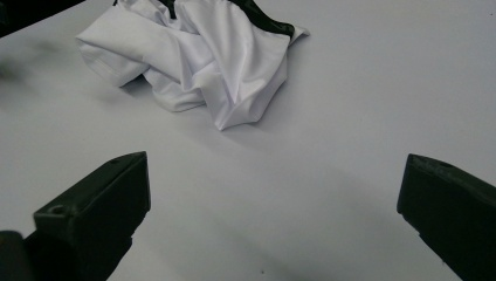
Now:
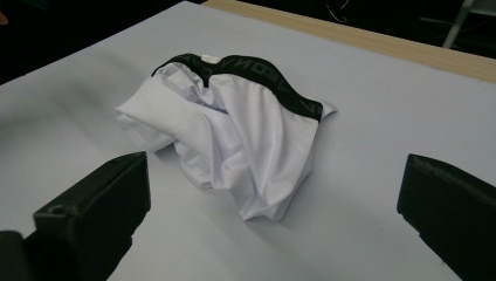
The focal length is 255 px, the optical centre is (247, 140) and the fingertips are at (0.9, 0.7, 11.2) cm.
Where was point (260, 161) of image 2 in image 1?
[231, 69]
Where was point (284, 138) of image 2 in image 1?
[256, 50]
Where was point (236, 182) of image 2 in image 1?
[208, 84]
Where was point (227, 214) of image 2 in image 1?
[203, 129]
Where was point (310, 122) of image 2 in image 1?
[281, 37]
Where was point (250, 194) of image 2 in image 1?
[225, 102]
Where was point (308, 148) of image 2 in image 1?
[280, 56]
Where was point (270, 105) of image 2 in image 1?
[239, 19]
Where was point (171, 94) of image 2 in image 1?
[134, 17]
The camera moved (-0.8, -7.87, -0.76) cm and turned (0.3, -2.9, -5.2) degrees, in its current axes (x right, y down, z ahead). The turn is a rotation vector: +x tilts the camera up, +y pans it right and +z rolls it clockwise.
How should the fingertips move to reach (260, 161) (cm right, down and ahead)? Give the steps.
Match in image 1: (231, 69)
Lens distortion: small
Corrected for the turn = (231, 69) rotated by (-0.3, 2.9, 5.2) degrees = (250, 70)
Parallax in y = 70 - 161 = -91 px
Pixels from centre = 70 - 140 = -70 px
Depth = (focal length * move down - pixels from centre * move ahead) / parallax = (255 * (-7.87) - (-70) * (-0.76)) / (-91) = (-2006.85 - 53.2) / (-91) = -2060.05 / (-91) = 22.6 cm
Right of the camera = (x - centre x) * depth / focal length = (260 - 247) * 22.6 / 255 = 1.2 cm
Down from the camera = (y - centre y) * depth / focal length = (161 - 140) * 22.6 / 255 = 1.9 cm
Offset = (right, down, depth) - fingertips = (1.2, 1.9, 22.6) - (0.9, 0.7, 11.2) = (0.3, 1.2, 11.4) cm
Between the fingers? no
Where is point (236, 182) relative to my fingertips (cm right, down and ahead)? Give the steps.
Match in image 1: (208, 84)
Lens distortion: small
Corrected for the turn = (208, 84) rotated by (-0.3, 2.9, 5.2) degrees = (226, 83)
Parallax in y = 83 - 182 = -99 px
Pixels from centre = 83 - 140 = -57 px
Depth = (focal length * move down - pixels from centre * move ahead) / parallax = (255 * (-7.87) - (-57) * (-0.76)) / (-99) = (-2006.85 - 43.32) / (-99) = -2050.17 / (-99) = 20.7 cm
Right of the camera = (x - centre x) * depth / focal length = (236 - 247) * 20.7 / 255 = -0.9 cm
Down from the camera = (y - centre y) * depth / focal length = (182 - 140) * 20.7 / 255 = 3.4 cm
Offset = (right, down, depth) - fingertips = (-0.9, 3.4, 20.7) - (0.9, 0.7, 11.2) = (-1.8, 2.7, 9.5) cm
Between the fingers? no
